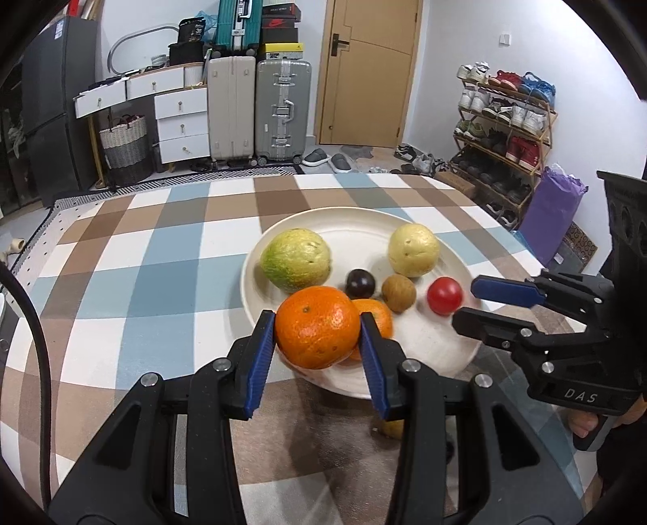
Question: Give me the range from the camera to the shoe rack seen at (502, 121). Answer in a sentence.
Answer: The shoe rack seen at (502, 121) sits about 98.5 centimeters away.

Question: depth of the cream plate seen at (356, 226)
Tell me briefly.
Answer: Approximately 26.5 centimeters.

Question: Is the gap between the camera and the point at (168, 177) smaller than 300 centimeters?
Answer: Yes.

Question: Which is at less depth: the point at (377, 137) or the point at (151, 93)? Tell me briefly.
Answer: Going with the point at (151, 93).

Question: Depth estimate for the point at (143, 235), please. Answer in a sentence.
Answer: Its depth is about 23.9 centimeters.

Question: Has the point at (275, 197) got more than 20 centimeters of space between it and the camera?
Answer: Yes.

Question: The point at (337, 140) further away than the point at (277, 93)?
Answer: Yes.

